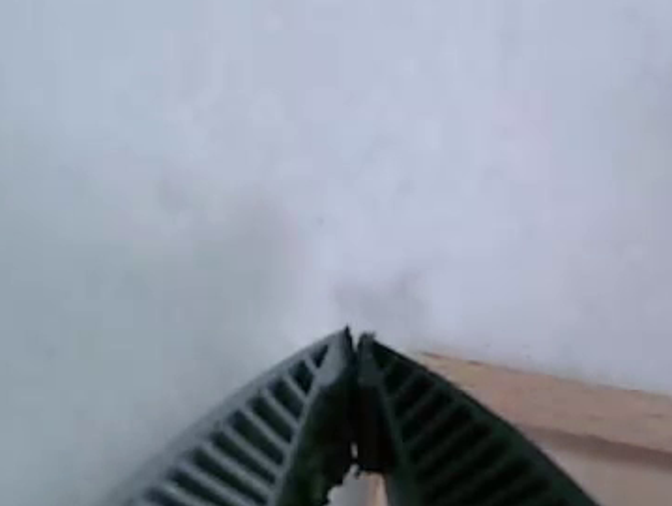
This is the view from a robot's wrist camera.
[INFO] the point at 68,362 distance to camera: 14.9 centimeters
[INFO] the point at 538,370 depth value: 15.0 centimeters
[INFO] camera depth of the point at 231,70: 15.2 centimeters
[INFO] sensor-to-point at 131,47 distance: 15.2 centimeters
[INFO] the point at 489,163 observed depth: 15.3 centimeters
